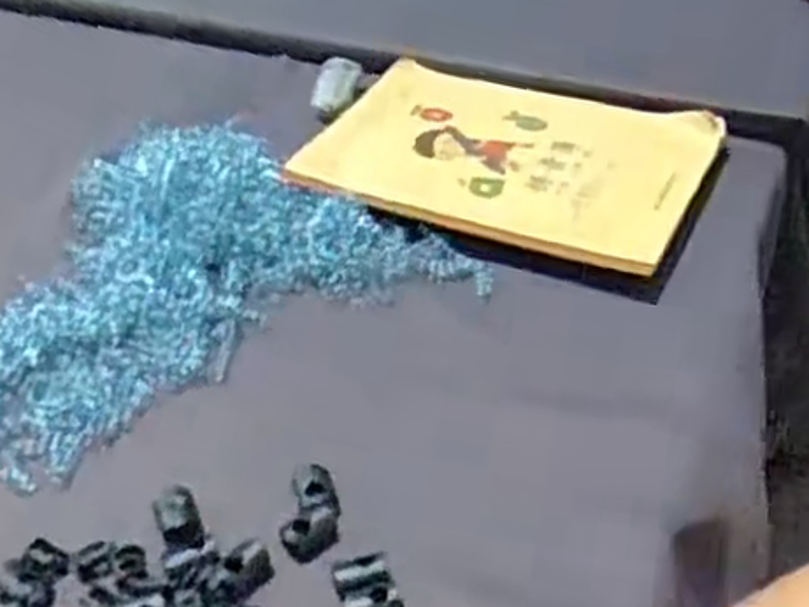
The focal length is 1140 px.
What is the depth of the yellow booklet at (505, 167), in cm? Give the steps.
Edges: (306, 142), (689, 209)
Actual size ≈ 21.0 cm
Size in pixels = √((689 - 306)² + (209 - 142)²) = 389 px
Depth = focal length · actual size / size in pixels = 1140 · 21.0 / 389 = 61.5 cm
